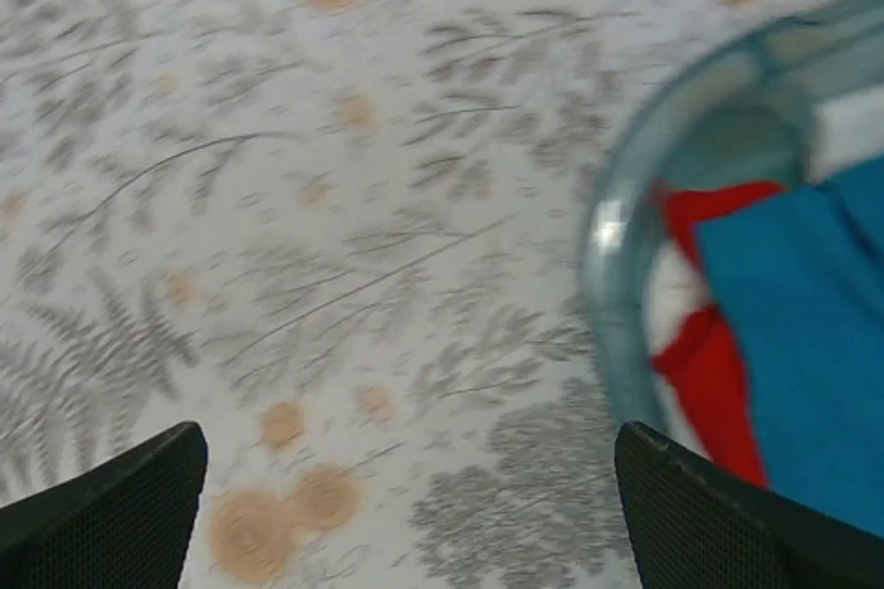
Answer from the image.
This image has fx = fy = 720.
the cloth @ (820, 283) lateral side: right
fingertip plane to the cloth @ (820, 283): 0.091 metres
